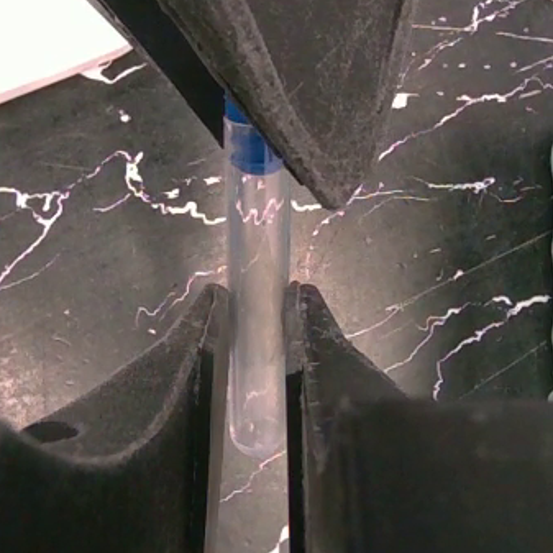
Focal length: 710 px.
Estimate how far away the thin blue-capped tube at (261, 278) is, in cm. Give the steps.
True size ~ 1.2 cm
Endpoints: (229, 279), (288, 278)
Apparent size = sqrt((288 - 229)**2 + (279 - 278)**2) = 59 px
Distance = focal length * true size / apparent size = 710 * 1.2 / 59 = 14.4 cm
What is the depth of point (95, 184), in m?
0.248
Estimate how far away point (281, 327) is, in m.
0.145
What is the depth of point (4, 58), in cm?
23.7
